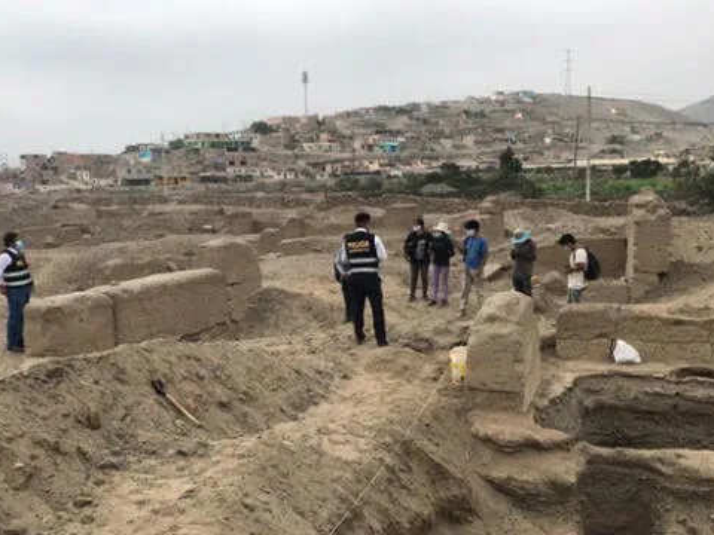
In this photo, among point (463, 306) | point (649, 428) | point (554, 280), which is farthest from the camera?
point (554, 280)

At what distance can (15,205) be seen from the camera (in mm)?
45302

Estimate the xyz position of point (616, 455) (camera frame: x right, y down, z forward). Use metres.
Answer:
(2.28, 1.66, 6.89)

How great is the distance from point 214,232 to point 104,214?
10276mm

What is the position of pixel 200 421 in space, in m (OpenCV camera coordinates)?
(-1.24, 1.22, 6.30)

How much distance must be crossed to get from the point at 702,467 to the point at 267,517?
13.0 ft

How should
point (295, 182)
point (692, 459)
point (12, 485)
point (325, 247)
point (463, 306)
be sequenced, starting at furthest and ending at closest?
point (295, 182)
point (325, 247)
point (463, 306)
point (692, 459)
point (12, 485)

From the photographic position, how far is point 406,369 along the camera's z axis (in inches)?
323

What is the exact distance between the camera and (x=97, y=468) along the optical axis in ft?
16.8

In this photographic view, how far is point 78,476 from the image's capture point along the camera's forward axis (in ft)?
16.2

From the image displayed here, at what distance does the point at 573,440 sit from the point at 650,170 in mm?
56550

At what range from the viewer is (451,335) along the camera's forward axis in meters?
9.36

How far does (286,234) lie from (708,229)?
38.8 feet

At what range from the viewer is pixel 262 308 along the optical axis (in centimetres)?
1229

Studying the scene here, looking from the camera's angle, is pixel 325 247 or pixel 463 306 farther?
pixel 325 247

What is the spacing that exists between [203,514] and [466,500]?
8.25 ft

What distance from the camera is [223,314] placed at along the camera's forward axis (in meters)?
10.9

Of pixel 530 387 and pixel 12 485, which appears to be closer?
pixel 12 485

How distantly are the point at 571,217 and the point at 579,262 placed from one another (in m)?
15.0

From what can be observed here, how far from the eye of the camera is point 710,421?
792 centimetres

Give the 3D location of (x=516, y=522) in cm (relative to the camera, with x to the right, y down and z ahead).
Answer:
(129, 205, 633)

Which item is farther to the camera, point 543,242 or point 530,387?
point 543,242

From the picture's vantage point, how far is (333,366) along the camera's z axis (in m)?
8.27
